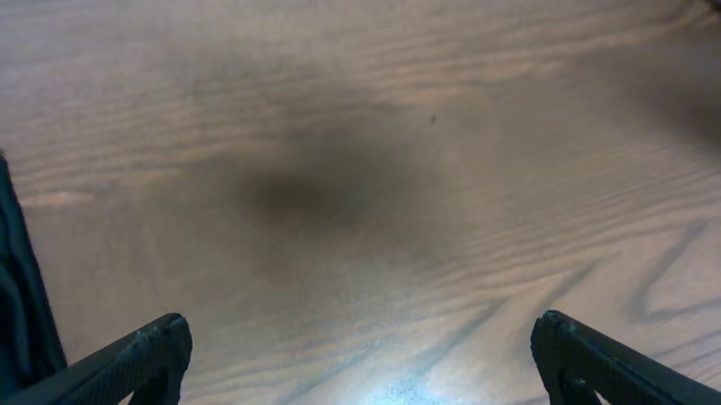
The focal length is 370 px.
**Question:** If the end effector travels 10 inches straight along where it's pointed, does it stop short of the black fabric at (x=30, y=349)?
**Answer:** no

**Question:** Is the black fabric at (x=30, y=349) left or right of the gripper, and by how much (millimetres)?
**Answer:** Maybe 219 millimetres to the left.

